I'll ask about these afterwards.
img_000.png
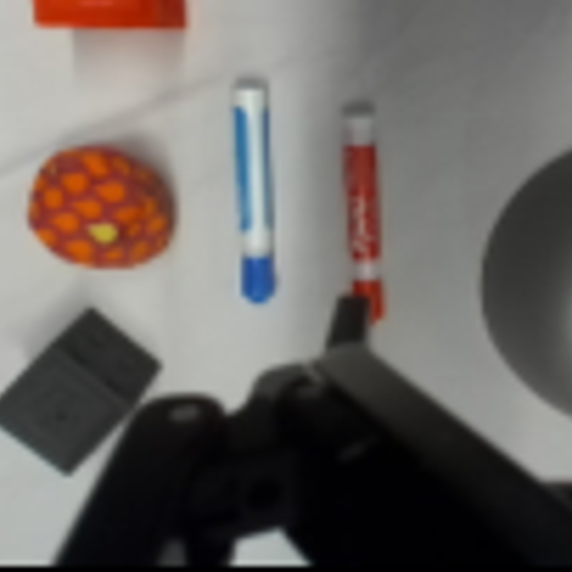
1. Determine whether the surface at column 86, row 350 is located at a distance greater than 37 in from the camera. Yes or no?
no
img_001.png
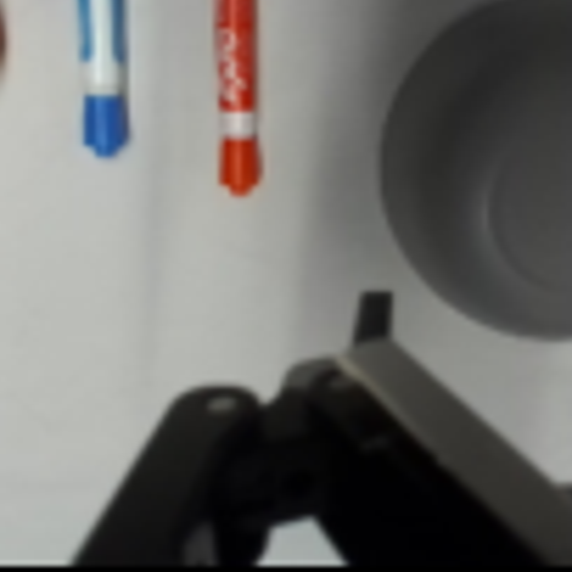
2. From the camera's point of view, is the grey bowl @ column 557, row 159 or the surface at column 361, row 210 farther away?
the surface at column 361, row 210
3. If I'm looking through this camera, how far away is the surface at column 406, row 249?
12 in
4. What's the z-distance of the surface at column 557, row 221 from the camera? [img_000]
13 in
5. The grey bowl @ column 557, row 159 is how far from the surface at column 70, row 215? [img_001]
9 in
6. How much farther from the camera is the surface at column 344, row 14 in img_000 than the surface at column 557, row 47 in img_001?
4 in
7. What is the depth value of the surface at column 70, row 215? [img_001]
14 in
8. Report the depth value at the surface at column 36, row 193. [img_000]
14 in
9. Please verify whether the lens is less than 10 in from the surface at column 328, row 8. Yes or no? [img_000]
no
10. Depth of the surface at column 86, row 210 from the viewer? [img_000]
14 in
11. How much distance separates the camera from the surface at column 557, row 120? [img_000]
14 in
